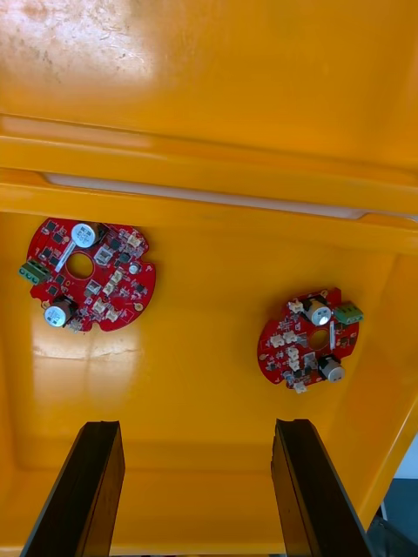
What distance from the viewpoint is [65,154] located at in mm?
158

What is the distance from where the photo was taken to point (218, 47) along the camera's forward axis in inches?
7.87

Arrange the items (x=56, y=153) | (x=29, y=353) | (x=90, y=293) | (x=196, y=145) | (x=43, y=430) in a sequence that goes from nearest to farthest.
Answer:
(x=56, y=153)
(x=196, y=145)
(x=90, y=293)
(x=29, y=353)
(x=43, y=430)

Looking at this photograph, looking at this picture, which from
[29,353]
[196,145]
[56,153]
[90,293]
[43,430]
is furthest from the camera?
[43,430]

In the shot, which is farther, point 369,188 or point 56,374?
point 56,374

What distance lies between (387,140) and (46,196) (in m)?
0.22

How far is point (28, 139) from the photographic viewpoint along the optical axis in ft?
0.51

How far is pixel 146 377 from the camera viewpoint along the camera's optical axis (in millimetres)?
293

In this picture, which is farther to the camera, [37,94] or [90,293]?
[90,293]

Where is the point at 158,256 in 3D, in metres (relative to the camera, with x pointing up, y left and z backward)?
(0.010, 0.031, -0.248)

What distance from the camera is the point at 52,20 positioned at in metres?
0.19

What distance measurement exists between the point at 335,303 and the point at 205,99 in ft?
0.58

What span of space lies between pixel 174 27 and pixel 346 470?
372 mm

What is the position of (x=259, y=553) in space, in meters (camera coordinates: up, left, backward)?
(-0.252, -0.053, -0.301)

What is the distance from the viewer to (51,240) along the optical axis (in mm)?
236

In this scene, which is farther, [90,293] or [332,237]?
[90,293]

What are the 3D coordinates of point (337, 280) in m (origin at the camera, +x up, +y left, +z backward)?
(-0.008, -0.107, -0.267)

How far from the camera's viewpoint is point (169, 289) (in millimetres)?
260

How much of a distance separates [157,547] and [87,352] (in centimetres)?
17.9

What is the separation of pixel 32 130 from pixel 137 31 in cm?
8.4

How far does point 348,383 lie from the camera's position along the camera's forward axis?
31.1cm

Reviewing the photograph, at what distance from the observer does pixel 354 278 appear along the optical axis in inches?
10.54

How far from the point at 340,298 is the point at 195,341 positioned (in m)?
0.12
